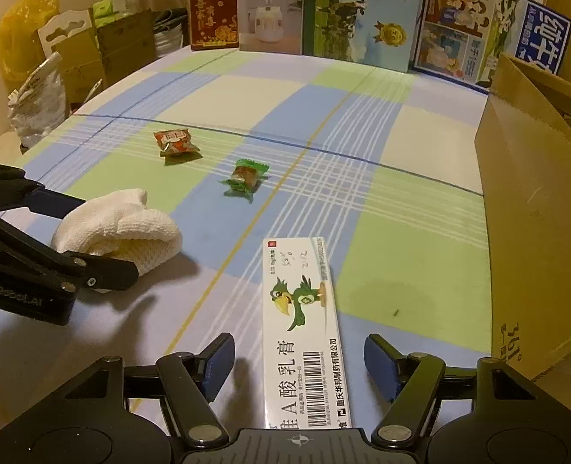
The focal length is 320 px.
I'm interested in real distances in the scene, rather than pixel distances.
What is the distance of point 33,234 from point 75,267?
0.184 m

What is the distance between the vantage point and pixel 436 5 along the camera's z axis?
431 millimetres

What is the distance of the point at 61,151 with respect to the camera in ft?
1.175

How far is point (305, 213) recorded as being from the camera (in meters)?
0.259

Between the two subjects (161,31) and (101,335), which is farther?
(161,31)

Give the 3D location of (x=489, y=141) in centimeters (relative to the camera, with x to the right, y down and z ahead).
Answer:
(21.0, -10.0, 28.1)

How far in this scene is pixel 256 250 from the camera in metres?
0.231

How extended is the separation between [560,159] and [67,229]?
0.301 meters

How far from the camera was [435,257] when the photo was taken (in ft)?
0.746

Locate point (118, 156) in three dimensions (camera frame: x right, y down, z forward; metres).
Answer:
(-0.190, -0.089, 0.331)

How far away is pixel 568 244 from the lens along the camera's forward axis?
10.9 centimetres

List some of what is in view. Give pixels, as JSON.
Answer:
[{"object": "yellow bag", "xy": [18, 31]}, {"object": "long white ointment box", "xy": [302, 335]}]

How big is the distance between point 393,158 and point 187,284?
23.6 centimetres

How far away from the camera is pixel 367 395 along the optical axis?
0.155 m

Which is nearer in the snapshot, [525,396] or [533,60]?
[525,396]

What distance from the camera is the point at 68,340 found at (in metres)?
0.175

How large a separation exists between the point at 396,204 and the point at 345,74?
33.3cm

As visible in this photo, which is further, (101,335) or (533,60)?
(533,60)
